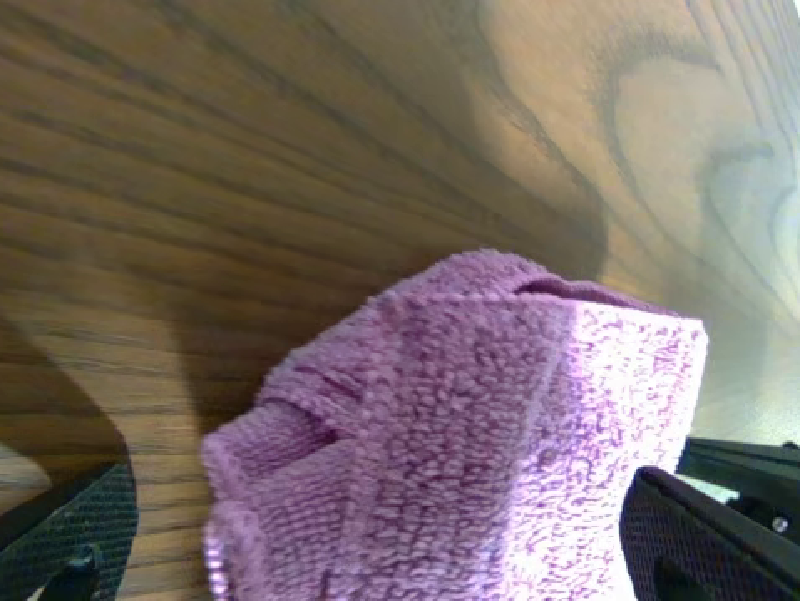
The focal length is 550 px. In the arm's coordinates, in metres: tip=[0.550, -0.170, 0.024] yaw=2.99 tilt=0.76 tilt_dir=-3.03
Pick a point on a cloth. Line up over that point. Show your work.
Cloth: at (444, 439)
Where the gripper would land: (367, 492)
Offset right in the image ≈ 0.014 m
Offset up in the image ≈ 0.008 m
Image right, in the arm's axes = (cos(yaw), sin(yaw)) = (cos(2.99), sin(2.99)) = (-0.989, 0.151)
Image up, in the arm's axes = (-sin(yaw), cos(yaw)) = (-0.151, -0.989)
Move = offset right × image right + offset up × image up = 0.014 × (-0.989, 0.151) + 0.008 × (-0.151, -0.989) = (-0.015, -0.006) m
Goal = tip + move = (0.550, -0.170) + (-0.015, -0.006) = (0.535, -0.176) m
Distance to move = √((-0.015)² + (-0.006)²) = 0.016 m
Already lined up (within 0.02 m)? 0.016 < 0.02, so yes
